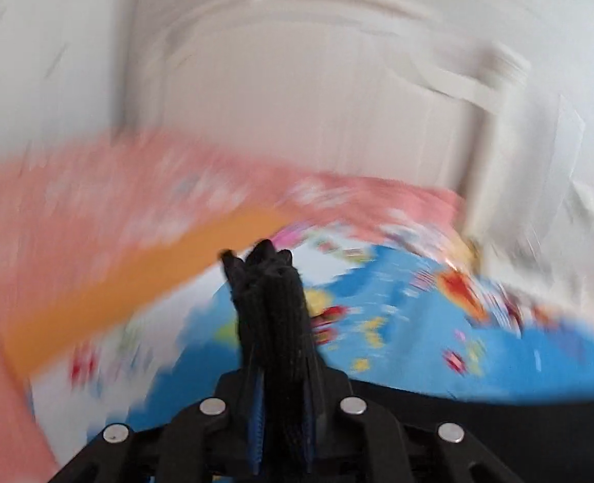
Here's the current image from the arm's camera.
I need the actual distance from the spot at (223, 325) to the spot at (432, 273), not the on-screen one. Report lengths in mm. 373 millimeters
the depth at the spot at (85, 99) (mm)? 1360 millimeters
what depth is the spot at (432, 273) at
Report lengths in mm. 532 millimeters
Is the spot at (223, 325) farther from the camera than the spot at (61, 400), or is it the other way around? The spot at (223, 325)
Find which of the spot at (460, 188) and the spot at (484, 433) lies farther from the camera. The spot at (460, 188)
